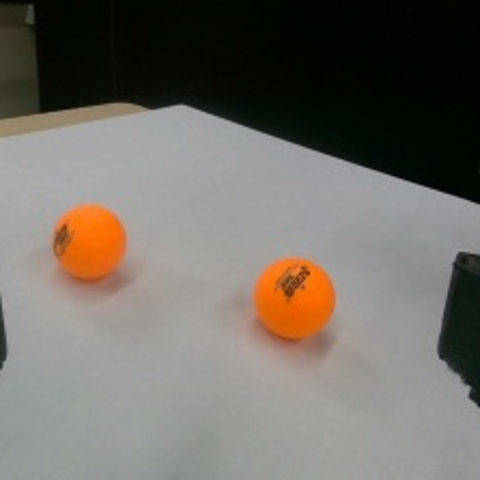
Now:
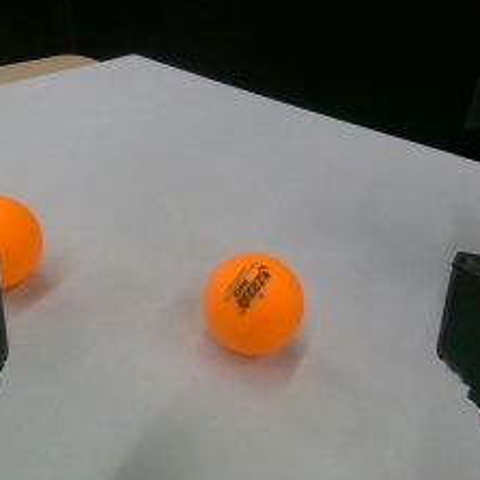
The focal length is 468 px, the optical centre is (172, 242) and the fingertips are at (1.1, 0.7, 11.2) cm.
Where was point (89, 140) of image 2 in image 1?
[150, 173]
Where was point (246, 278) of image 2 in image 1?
[291, 274]
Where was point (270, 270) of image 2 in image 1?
[309, 269]
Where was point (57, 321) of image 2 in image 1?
[136, 306]
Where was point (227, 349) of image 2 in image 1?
[271, 334]
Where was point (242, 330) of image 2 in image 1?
[286, 315]
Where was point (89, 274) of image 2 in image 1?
[159, 273]
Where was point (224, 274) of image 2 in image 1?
[274, 270]
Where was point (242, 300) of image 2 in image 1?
[287, 290]
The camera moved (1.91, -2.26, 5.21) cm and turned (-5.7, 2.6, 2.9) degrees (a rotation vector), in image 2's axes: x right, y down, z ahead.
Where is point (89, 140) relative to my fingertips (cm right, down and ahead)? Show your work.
In image 1: (150, 173)
Lens distortion: small
Without the rotation = (150, 173) rotated by (5.7, -2.6, -2.9) degrees = (123, 126)
Disparity in x = 123 - 89 = 34 px
Pixels from centre = 123 - 172 = -49 px
Depth = (focal length * move right - pixels from centre * move ahead) / disparity = (468 * 1.91 - (-49) * 5.21) / 34 = (893.88 - (-255.29)) / 34 = 1149.17 / 34 = 33.8 cm
Right of the camera = (x - centre x) * depth / focal length = (89 - 172) * 33.8 / 468 = -6.0 cm
Down from the camera = (y - centre y) * depth / focal length = (140 - 242) * 33.8 / 468 = -7.4 cm
Offset = (right, down, depth) - fingertips = (-6.0, -7.4, 33.8) - (1.1, 0.7, 11.2) = (-7.1, -8.1, 22.6) cm
Between the fingers? no
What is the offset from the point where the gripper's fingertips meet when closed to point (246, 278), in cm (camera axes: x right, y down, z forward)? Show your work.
In image 1: (291, 274)
Lens distortion: small
Without the rotation = (291, 274) rotated by (5.7, -2.6, -2.9) degrees = (269, 222)
Disparity in y = 222 - 278 = -56 px
Pixels from centre = 222 - 242 = -20 px
Depth = (focal length * move down - pixels from centre * move ahead) / disparity = (468 * (-2.26) - (-20) * 5.21) / (-56) = (-1057.68 - (-104.2)) / (-56) = -953.48 / (-56) = 17.0 cm
Right of the camera = (x - centre x) * depth / focal length = (246 - 172) * 17.0 / 468 = 2.7 cm
Down from the camera = (y - centre y) * depth / focal length = (278 - 242) * 17.0 / 468 = 1.3 cm
Offset = (right, down, depth) - fingertips = (2.7, 1.3, 17.0) - (1.1, 0.7, 11.2) = (1.6, 0.6, 5.8) cm
Between the fingers? no
